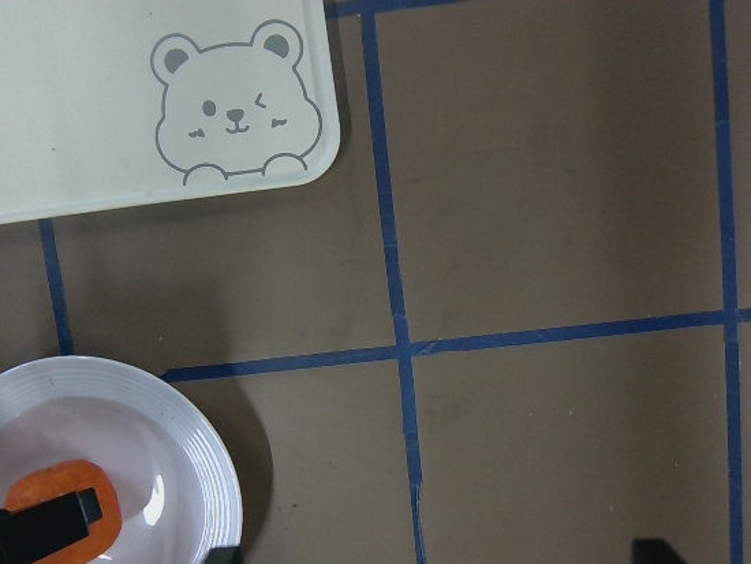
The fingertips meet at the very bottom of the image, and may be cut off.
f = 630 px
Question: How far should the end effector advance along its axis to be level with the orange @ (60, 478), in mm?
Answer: 262 millimeters

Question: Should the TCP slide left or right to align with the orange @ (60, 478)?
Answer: left

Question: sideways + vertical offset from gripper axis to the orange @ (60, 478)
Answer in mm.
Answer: left: 233 millimeters, down: 68 millimeters

